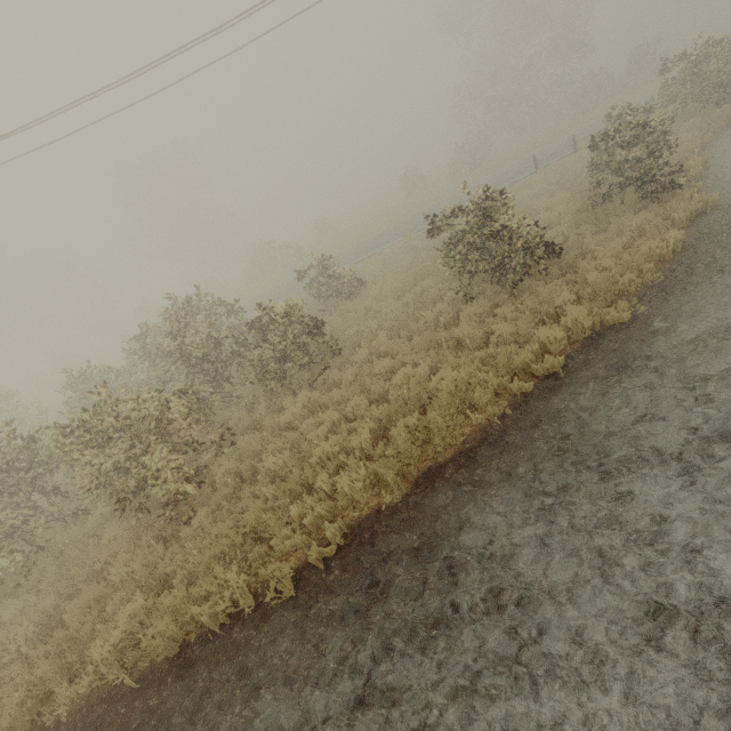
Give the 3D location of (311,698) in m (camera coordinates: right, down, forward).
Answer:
(-0.60, 3.70, 4.06)

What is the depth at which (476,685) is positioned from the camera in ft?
11.6

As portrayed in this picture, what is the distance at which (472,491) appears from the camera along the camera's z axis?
5.36m

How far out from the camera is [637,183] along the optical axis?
38.7ft

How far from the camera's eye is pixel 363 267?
19844mm

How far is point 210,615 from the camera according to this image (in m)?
5.26

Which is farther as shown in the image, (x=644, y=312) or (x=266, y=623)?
(x=644, y=312)

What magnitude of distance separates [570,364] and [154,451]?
841 cm

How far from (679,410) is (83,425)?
36.6 ft

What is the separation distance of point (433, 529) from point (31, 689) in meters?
6.71

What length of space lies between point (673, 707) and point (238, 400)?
1141 cm

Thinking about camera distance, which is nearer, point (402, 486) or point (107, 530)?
point (402, 486)

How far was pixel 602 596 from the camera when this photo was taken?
3705 mm

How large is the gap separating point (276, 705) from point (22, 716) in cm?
424

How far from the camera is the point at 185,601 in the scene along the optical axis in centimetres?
551

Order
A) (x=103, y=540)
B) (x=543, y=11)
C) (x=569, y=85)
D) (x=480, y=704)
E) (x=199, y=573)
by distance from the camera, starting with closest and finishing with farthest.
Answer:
(x=480, y=704) < (x=199, y=573) < (x=103, y=540) < (x=543, y=11) < (x=569, y=85)

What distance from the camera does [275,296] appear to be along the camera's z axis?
25.1 meters

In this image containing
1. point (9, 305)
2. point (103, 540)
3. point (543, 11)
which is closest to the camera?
point (103, 540)

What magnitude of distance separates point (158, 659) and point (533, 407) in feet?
21.9

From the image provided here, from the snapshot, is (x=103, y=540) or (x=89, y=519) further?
(x=89, y=519)

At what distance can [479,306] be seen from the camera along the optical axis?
31.5 feet

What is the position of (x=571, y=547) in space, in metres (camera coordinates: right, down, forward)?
(2.36, 2.09, 4.19)
